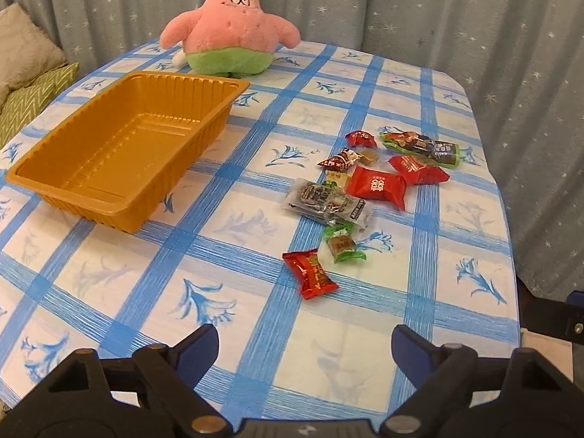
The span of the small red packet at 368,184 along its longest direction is 0.06 m.
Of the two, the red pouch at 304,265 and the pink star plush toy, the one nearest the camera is the red pouch.
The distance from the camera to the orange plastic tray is 0.37 m.
